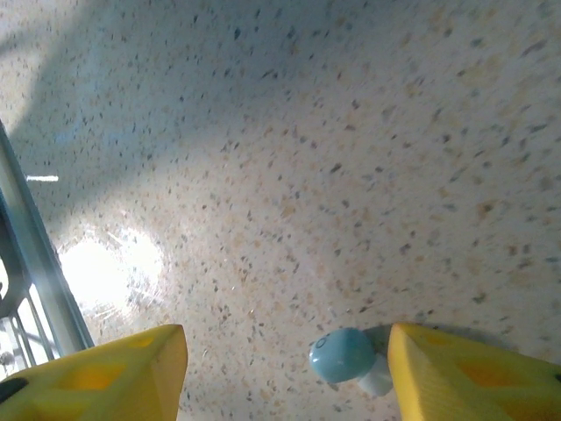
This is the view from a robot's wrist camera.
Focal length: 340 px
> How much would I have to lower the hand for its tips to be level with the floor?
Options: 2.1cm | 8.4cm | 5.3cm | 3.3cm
3.3cm
